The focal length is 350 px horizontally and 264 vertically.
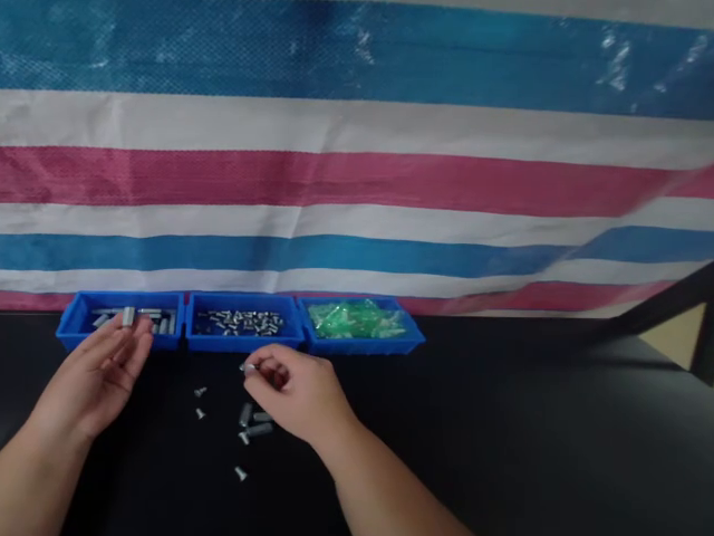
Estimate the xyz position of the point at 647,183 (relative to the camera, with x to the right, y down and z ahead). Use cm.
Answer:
(28.1, -11.8, 49.7)

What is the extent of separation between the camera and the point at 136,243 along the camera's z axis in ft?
1.130

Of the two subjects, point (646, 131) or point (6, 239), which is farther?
point (646, 131)

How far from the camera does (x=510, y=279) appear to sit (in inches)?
24.51

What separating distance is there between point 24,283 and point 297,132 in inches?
15.88

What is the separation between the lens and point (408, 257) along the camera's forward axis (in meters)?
0.495

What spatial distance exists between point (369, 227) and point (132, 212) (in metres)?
0.266

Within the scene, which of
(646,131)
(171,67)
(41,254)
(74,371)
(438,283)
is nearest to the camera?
(171,67)

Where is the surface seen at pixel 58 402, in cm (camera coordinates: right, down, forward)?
(-24.5, 15.6, 23.8)

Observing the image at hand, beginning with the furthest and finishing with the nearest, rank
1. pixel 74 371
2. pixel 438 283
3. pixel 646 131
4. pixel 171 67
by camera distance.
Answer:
pixel 438 283, pixel 646 131, pixel 74 371, pixel 171 67

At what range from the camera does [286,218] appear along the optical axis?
0.383m

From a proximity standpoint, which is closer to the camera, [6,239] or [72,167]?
[72,167]

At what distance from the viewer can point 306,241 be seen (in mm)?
427

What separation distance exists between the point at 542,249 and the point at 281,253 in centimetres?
33.2

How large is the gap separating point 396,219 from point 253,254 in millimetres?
170

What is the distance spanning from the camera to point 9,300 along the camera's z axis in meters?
0.356

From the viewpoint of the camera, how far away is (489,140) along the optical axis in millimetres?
390

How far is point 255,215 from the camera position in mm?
363

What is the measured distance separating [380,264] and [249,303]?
0.621ft

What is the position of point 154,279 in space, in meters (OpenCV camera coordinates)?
(-0.254, 0.021, 0.403)

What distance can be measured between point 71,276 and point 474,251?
1.669 ft

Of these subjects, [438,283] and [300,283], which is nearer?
[300,283]

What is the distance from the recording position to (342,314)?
482mm
